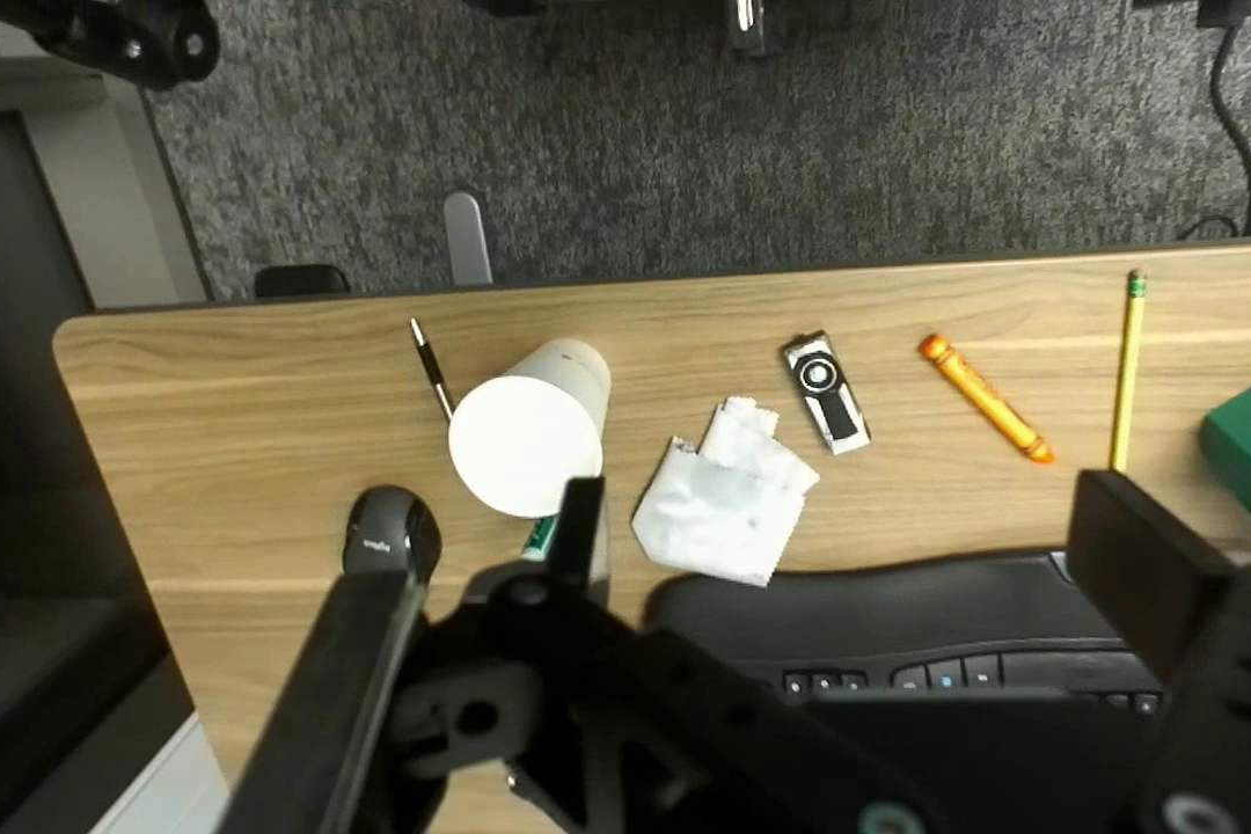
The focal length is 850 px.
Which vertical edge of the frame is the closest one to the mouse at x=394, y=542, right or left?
left
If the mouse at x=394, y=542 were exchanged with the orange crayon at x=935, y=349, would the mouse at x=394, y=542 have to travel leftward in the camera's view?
no
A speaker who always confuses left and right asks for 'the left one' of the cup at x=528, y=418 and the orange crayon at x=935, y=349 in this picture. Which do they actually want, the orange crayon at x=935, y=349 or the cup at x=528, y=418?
the orange crayon
